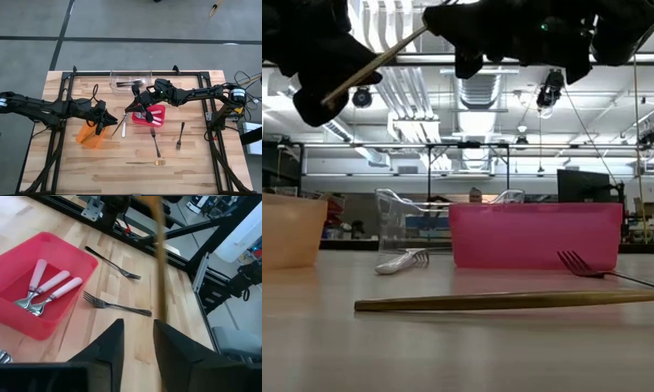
The red bin located at (1, 313) appears at a camera distance of 0.23 m.
The spot at pixel (242, 352) appears at a camera distance of 0.62 m.
The spot at pixel (227, 227) appears at a camera distance of 0.58 m.
The spot at pixel (135, 292) appears at a camera distance of 0.46 m.
The spot at pixel (13, 359) appears at a camera distance of 0.23 m.
The spot at pixel (3, 291) appears at a camera distance of 0.29 m.
By my estimate, the spot at pixel (216, 262) is 3.80 m from the camera.
The camera is separated from the spot at pixel (57, 335) by 0.28 m.
